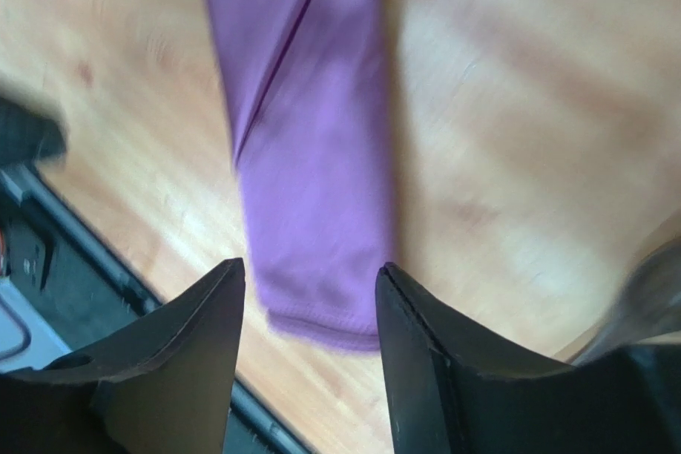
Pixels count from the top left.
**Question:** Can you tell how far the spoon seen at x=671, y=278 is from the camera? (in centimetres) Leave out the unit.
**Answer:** 16.2

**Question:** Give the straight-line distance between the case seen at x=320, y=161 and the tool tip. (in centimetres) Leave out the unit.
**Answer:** 7.8

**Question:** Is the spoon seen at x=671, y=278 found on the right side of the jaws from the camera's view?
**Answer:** yep

